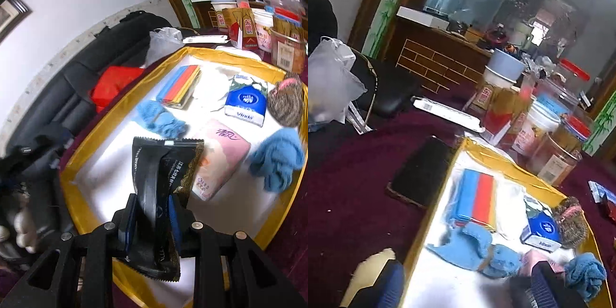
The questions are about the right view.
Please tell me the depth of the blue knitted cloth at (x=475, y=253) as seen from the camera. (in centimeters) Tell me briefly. In camera coordinates, the blue knitted cloth at (x=475, y=253) has a depth of 21.8cm.
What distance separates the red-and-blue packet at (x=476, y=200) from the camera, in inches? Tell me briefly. The distance from the camera to the red-and-blue packet at (x=476, y=200) is 10.6in.
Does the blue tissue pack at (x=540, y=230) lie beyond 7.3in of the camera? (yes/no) yes
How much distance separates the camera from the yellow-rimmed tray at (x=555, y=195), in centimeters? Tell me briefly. From the lens, the yellow-rimmed tray at (x=555, y=195) is about 36.9cm away.
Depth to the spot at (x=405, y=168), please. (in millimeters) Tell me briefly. In this image, the depth of the spot at (x=405, y=168) is roughly 308mm.
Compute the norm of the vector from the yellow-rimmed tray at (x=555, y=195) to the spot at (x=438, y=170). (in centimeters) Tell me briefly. distance from the yellow-rimmed tray at (x=555, y=195) to the spot at (x=438, y=170) is roughly 18.4cm
